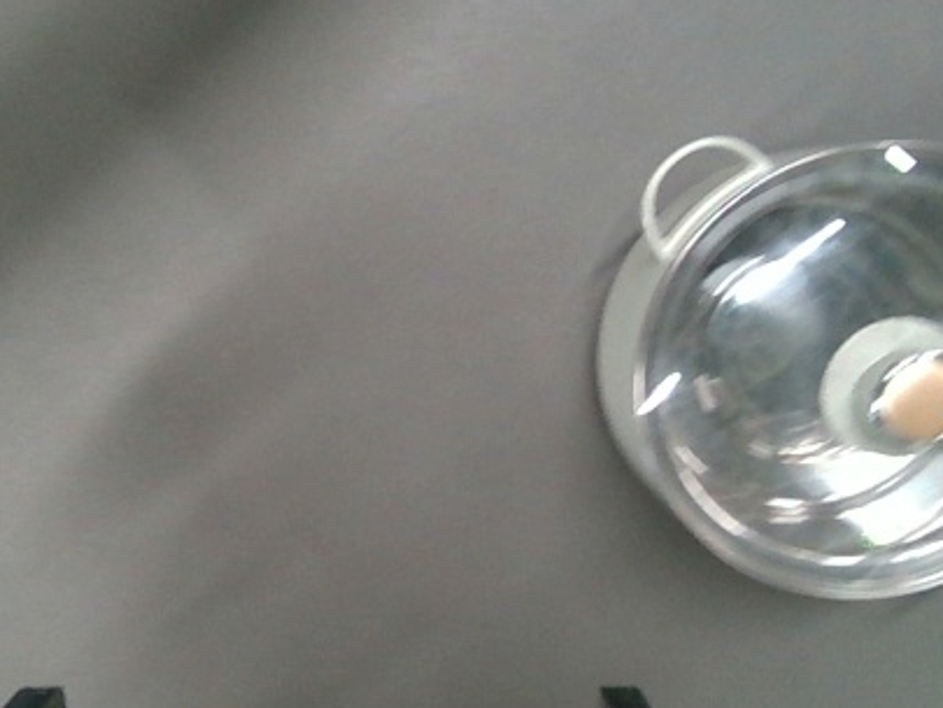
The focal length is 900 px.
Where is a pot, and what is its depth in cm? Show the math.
Pixel: (851, 350)
Edges: (847, 597), (858, 146)
Size in the image = √((858 − 847)² + (597 − 146)²) = 451 px
Physical size ≈ 23.4 cm
Distance from the camera = focal length × physical size / size in the image = 900 × 23.4 / 451 = 46.7 cm
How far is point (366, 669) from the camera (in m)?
0.66
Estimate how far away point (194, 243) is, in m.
0.61
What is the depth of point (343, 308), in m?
0.61
